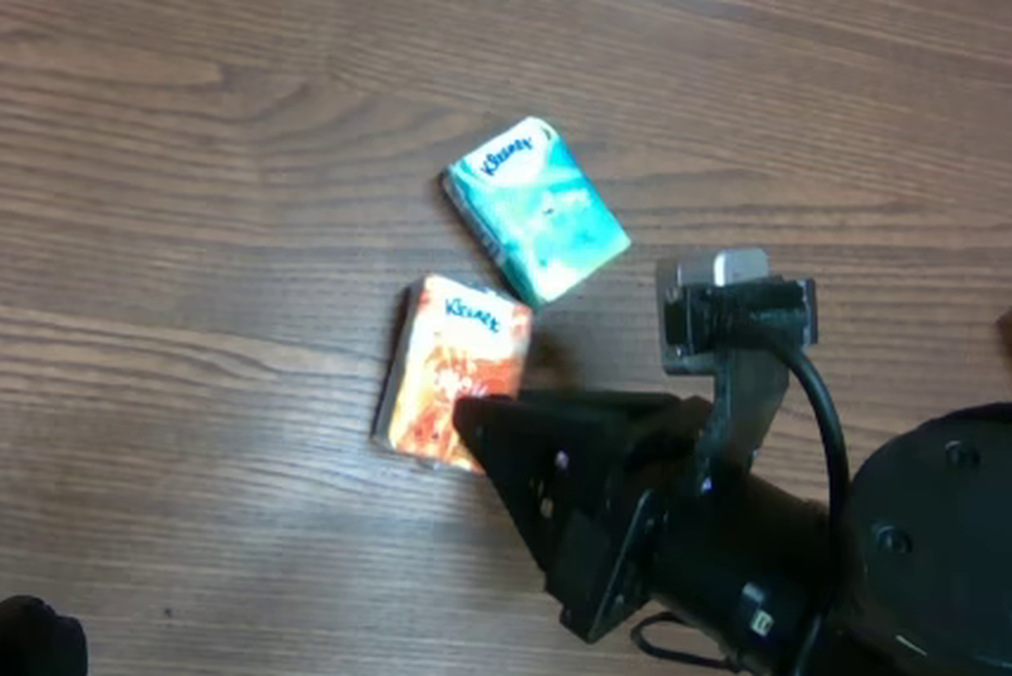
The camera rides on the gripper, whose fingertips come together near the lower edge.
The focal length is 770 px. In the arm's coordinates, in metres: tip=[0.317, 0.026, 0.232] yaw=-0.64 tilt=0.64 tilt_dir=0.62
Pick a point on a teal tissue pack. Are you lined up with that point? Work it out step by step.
Teal tissue pack: at (520, 190)
Spot straight below the gripper: (308, 536)
Gap right in the picture ≈ 0.086 m
Gap up in the picture ≈ 0.150 m
Picture right, in the arm's axes = (cos(yaw), sin(yaw)) = (cos(-0.64), sin(-0.64)) = (0.802, -0.597)
Picture up, in the arm's axes = (-sin(yaw), cos(yaw)) = (0.597, 0.802)
Move = gap right × picture right + gap up × picture up = 0.086 × (0.802, -0.597) + 0.150 × (0.597, 0.802) = (0.159, 0.069) m
Target = tip + move = (0.317, 0.026) + (0.159, 0.069) = (0.476, 0.095) m
Distance to move = √(0.159² + 0.069²) = 0.173 m
Lined up (within 0.02 m)? 0.173 ≥ 0.02, so no
